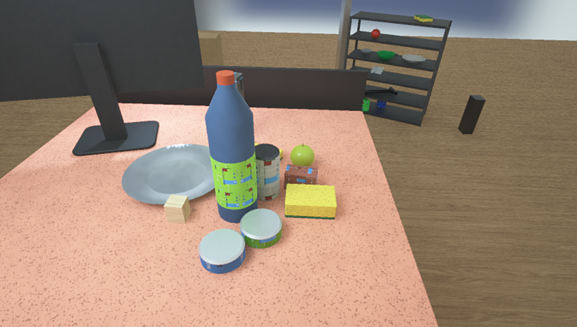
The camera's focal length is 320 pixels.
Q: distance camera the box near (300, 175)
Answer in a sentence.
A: The box near (300, 175) sits about 29.2in away.
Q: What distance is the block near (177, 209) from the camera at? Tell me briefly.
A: Roughly 25.6in.
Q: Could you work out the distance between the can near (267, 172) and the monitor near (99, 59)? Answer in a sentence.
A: They're about 20.8in apart.
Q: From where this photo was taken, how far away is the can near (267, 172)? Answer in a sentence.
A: The camera is 27.0in from the can near (267, 172).
